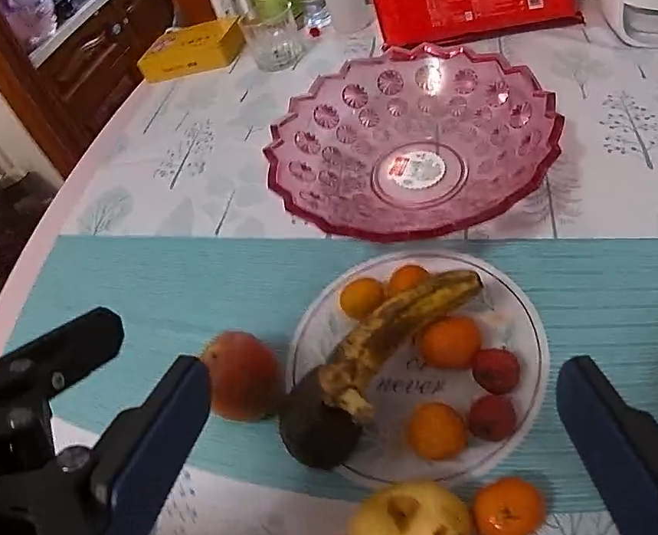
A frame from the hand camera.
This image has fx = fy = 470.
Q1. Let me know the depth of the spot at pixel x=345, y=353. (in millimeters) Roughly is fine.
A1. I'd say 298 mm.

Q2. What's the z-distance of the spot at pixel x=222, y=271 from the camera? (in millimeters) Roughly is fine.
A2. The camera is 457 mm from the spot at pixel x=222, y=271.

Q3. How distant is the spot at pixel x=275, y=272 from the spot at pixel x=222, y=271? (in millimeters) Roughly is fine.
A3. They're about 59 mm apart.

